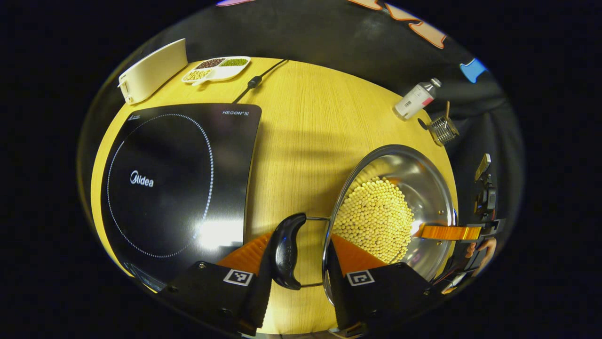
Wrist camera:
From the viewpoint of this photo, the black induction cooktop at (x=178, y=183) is 4.6 in away.
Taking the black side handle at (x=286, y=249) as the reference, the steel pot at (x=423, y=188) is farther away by 4.1 in.
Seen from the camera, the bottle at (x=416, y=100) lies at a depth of 10.1 in.
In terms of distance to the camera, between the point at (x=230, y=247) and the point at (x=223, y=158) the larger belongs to the point at (x=223, y=158).
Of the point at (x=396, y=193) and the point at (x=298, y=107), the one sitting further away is the point at (x=298, y=107).
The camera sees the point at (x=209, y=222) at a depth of 4.5 in.
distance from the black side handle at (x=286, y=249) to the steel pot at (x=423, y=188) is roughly 9.9 in
